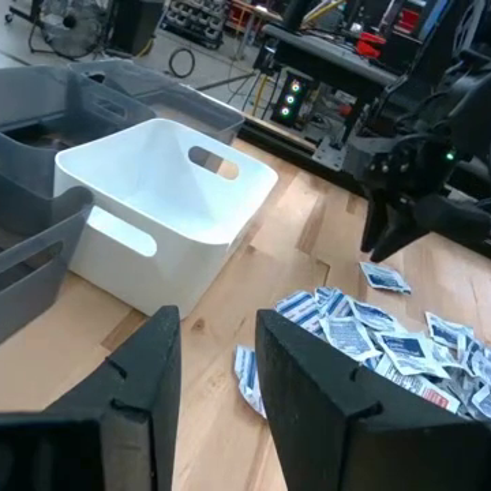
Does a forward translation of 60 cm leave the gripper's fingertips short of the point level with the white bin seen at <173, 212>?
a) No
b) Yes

a)

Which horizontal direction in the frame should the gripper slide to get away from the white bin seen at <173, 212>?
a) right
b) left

a)

